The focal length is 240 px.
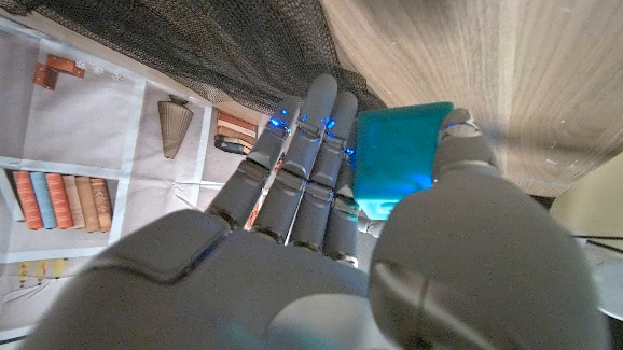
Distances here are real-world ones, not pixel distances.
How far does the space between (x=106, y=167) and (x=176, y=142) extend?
140 mm

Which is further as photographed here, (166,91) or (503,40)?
(166,91)

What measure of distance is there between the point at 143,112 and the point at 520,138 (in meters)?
0.674

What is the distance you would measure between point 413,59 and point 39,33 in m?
0.585

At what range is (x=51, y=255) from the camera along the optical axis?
456mm

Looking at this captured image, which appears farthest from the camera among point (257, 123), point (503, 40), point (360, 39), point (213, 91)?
point (257, 123)

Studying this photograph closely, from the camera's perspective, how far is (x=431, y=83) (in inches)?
9.57

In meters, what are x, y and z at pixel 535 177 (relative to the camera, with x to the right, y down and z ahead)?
(0.451, 0.005, 0.476)

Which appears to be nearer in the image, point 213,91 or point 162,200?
point 213,91

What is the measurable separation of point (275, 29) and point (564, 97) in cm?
25.6

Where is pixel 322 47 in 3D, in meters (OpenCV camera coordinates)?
(0.011, -0.107, 0.227)

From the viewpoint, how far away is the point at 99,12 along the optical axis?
0.269 meters

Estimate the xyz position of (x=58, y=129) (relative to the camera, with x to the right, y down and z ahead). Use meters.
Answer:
(-0.454, -0.074, 0.443)

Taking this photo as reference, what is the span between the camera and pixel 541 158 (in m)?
0.368

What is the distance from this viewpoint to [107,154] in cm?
49.5

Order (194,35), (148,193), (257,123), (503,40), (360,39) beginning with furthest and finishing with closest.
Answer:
(257,123) → (148,193) → (194,35) → (360,39) → (503,40)

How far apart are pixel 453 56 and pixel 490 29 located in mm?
36

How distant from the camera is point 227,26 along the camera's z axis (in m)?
0.235

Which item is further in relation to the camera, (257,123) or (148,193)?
(257,123)

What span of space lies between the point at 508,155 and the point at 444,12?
34.6 centimetres

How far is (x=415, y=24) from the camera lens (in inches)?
6.83

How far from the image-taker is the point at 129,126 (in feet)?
1.689

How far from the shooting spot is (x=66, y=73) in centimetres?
44.2
